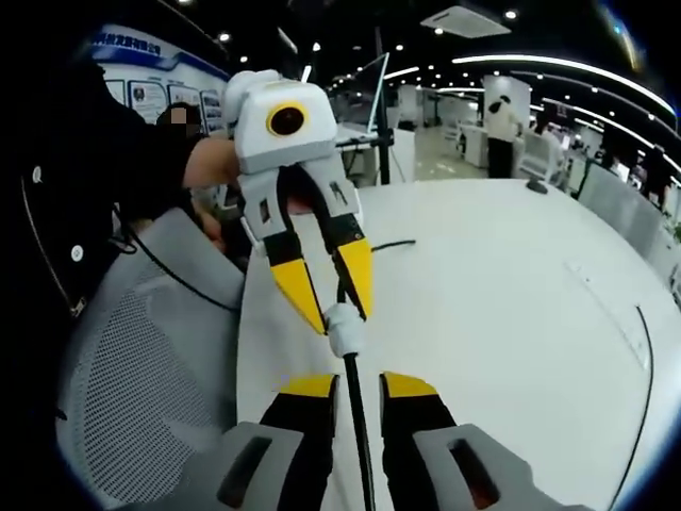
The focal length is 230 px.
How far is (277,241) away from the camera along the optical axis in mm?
142

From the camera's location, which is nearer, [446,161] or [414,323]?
[414,323]

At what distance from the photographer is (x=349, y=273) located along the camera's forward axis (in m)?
0.145

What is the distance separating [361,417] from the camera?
0.098 metres

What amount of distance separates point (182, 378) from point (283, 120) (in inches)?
9.90

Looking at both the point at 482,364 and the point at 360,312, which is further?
the point at 482,364

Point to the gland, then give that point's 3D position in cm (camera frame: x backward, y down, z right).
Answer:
(343, 327), at (-13.0, 3.7, -0.3)

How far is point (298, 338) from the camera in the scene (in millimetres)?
247

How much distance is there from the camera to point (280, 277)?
0.444 feet

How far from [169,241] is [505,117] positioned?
3.711 m

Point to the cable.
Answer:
(359, 416)

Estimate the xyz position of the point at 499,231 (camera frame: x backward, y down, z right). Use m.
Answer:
(-0.389, -0.068, 0.313)

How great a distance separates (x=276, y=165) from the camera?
14.6 cm

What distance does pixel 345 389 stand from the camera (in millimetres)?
195

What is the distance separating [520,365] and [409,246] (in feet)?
0.839

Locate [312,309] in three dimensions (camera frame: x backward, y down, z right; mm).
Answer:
(-135, 28, -22)

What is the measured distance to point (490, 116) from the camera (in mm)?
2354

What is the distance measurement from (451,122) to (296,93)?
533.7 cm

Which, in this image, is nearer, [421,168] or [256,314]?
[256,314]
